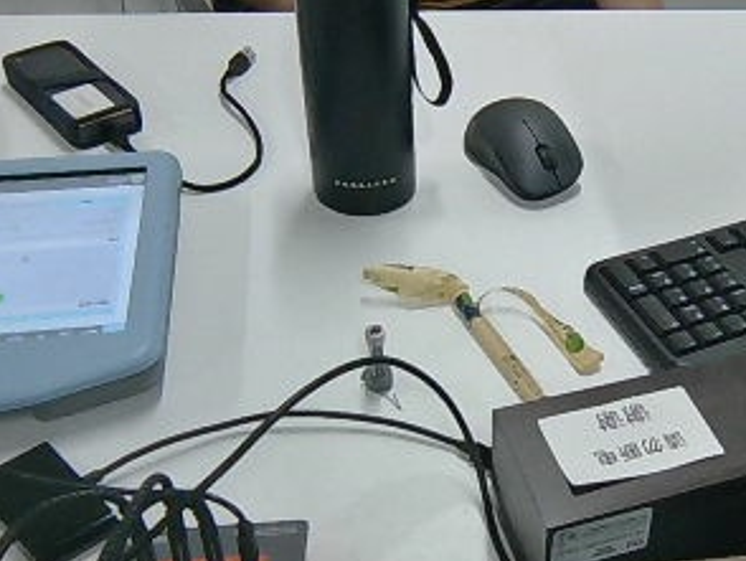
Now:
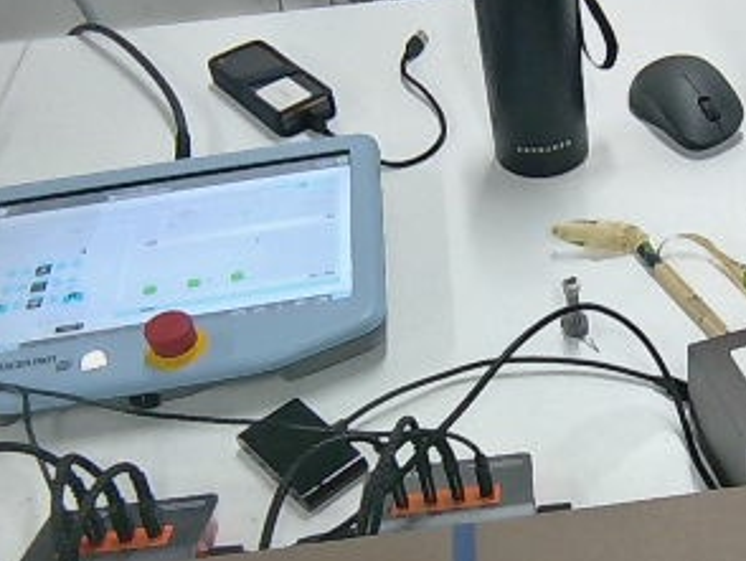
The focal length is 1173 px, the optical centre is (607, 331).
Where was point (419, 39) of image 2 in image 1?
[245, 56]
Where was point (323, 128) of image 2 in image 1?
[124, 142]
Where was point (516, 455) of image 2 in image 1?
[291, 522]
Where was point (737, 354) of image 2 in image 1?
[544, 423]
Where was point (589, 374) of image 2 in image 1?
[386, 434]
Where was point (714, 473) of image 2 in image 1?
[512, 553]
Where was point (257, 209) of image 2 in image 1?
[30, 224]
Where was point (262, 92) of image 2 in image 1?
[59, 97]
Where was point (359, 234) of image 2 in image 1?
[143, 261]
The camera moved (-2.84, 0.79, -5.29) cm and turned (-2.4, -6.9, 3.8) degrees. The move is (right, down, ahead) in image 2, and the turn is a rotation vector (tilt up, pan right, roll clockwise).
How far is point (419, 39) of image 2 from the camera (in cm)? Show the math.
In image 1: (245, 56)
Lens distortion: small
Without the rotation = (245, 56) rotated by (2.4, 6.9, -3.8) degrees = (373, 32)
Shift in x = 373 - 419 = -46 px
Pixels from centre = 373 - 607 = -234 px
Depth = (focal length * move right - pixels from centre * move ahead) / shift = (1173 * (-2.84) - (-234) * (-5.29)) / (-46) = (-3331.32 - 1237.86) / (-46) = -4569.18 / (-46) = 99.3 cm
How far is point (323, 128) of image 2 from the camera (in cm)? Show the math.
In image 1: (124, 142)
Lens distortion: small
Without the rotation = (124, 142) rotated by (2.4, 6.9, -3.8) degrees = (267, 127)
Shift in x = 267 - 323 = -56 px
Pixels from centre = 267 - 607 = -340 px
Depth = (focal length * move right - pixels from centre * move ahead) / shift = (1173 * (-2.84) - (-340) * (-5.29)) / (-56) = (-3331.32 - 1798.6) / (-56) = -5129.92 / (-56) = 91.6 cm
